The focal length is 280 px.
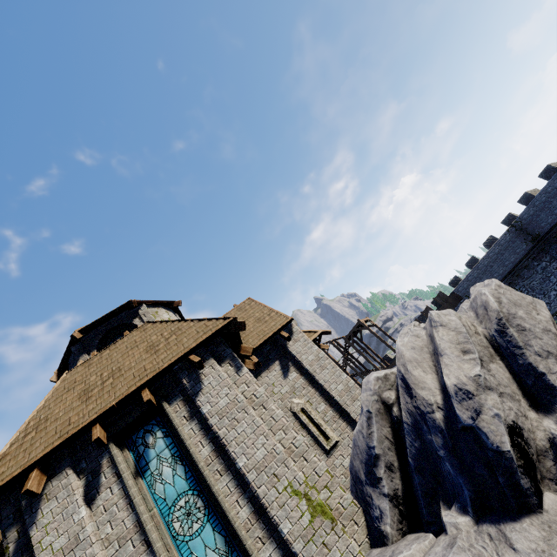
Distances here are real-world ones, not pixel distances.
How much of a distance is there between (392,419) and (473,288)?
13.3 feet

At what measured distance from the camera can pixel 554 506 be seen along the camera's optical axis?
14.1ft

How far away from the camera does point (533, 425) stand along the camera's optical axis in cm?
491

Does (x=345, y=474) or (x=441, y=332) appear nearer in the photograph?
(x=441, y=332)

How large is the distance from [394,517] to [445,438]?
1.97 metres

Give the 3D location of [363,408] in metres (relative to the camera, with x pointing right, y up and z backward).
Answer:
(2.00, -3.07, -6.57)

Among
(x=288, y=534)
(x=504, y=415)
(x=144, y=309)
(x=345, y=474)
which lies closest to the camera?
(x=504, y=415)

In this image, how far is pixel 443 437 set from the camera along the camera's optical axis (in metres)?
5.22

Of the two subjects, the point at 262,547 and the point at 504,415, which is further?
the point at 262,547

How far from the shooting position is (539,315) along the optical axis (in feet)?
19.6

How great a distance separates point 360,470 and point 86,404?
700cm

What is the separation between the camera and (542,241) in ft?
85.3

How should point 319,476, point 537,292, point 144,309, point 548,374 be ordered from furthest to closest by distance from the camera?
point 537,292 → point 144,309 → point 319,476 → point 548,374

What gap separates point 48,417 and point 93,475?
7.72 ft

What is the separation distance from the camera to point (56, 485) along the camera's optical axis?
6090 millimetres

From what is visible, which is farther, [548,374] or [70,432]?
[70,432]

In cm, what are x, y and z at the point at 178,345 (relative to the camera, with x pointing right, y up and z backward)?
(-288, -195, -806)

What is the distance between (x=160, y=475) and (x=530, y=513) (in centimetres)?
702

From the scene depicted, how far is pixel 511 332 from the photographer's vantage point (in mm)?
5500

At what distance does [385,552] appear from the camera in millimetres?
5074

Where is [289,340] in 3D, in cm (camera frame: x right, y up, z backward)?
(43, -245, -1095)

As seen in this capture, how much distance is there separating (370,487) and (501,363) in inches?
146

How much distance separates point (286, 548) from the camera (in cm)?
561
